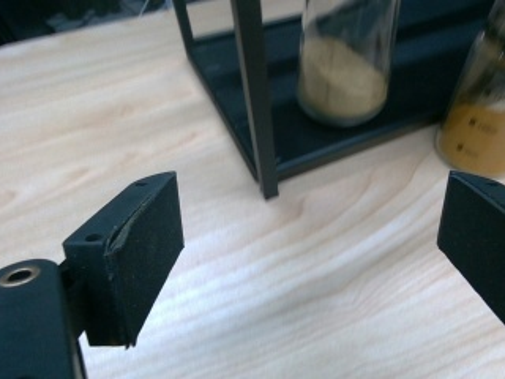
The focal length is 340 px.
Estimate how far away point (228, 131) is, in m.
0.263
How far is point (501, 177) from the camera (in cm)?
22.1
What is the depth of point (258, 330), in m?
0.159
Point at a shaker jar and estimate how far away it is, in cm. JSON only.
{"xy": [347, 26], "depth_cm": 19.7}
